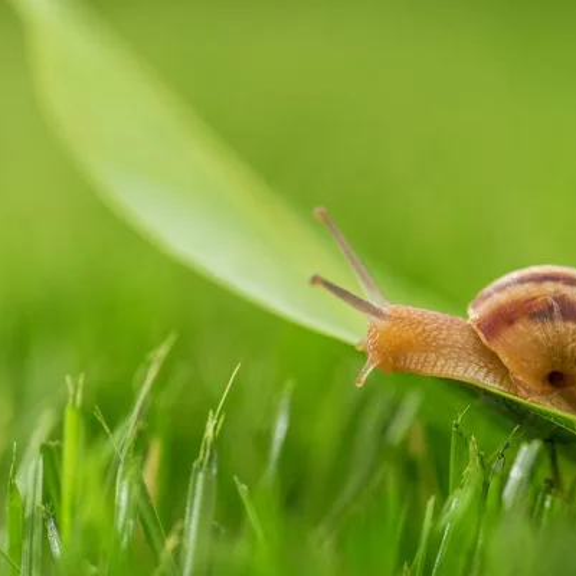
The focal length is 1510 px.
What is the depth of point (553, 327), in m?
0.181
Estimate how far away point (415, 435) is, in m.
0.178
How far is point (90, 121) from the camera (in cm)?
19.1
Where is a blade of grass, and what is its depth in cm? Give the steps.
Pixel: (144, 393)
Endpoints: (120, 458), (170, 334)
Size in the image = sqrt((170 - 120)^2 + (458 - 334)^2) = 134 px
True size ≈ 1.4 cm
Depth = focal length * true size / size in the image = 1510 * 1.4 / 134 = 15.8 cm
